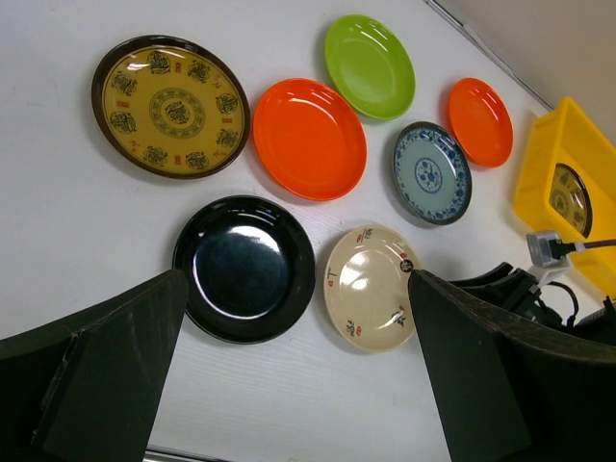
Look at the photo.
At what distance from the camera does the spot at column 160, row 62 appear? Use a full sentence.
The image puts the spot at column 160, row 62 at a depth of 377 millimetres.
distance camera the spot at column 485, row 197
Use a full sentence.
The spot at column 485, row 197 lies at roughly 592 millimetres from the camera.
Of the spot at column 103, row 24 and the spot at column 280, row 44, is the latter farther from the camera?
Yes.
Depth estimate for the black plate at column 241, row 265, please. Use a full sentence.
In camera coordinates, the black plate at column 241, row 265 has a depth of 388 millimetres.
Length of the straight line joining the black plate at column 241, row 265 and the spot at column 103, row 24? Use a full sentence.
The distance separating the black plate at column 241, row 265 and the spot at column 103, row 24 is roughly 271 millimetres.
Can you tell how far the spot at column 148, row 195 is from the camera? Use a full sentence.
Measured from the camera, the spot at column 148, row 195 is 359 millimetres away.
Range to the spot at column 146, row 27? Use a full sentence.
In camera coordinates, the spot at column 146, row 27 has a depth of 382 millimetres.
